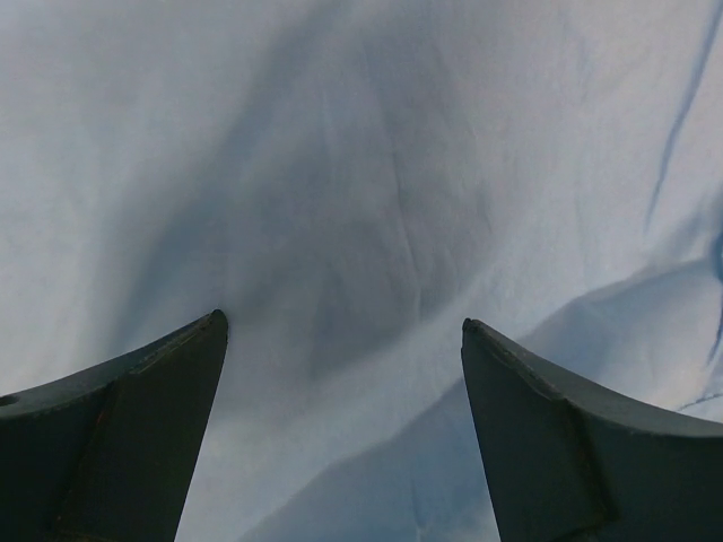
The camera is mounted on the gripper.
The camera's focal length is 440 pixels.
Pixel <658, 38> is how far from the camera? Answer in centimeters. approx. 18 centimeters
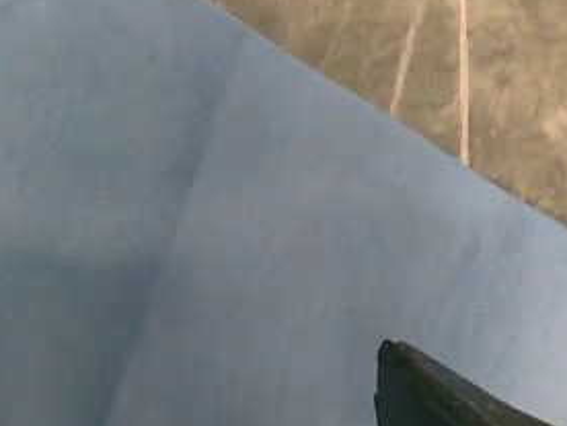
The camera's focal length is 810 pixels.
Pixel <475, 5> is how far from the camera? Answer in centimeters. approx. 19 centimeters
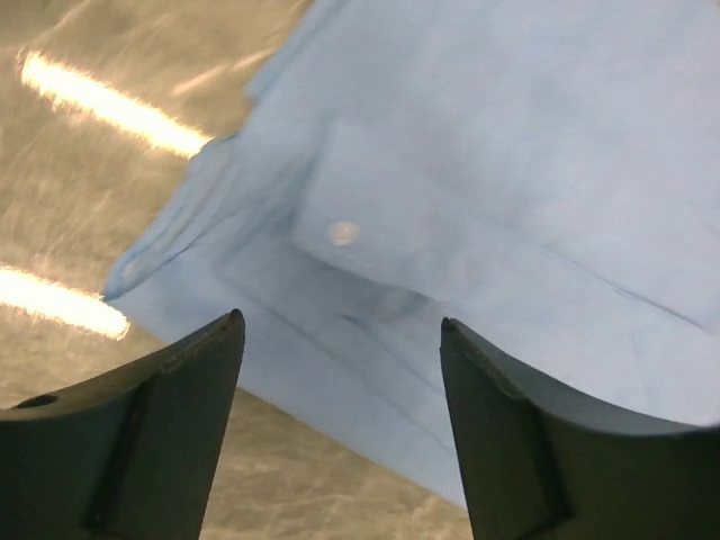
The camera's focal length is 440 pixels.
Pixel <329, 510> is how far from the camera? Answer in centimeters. approx. 25 centimeters
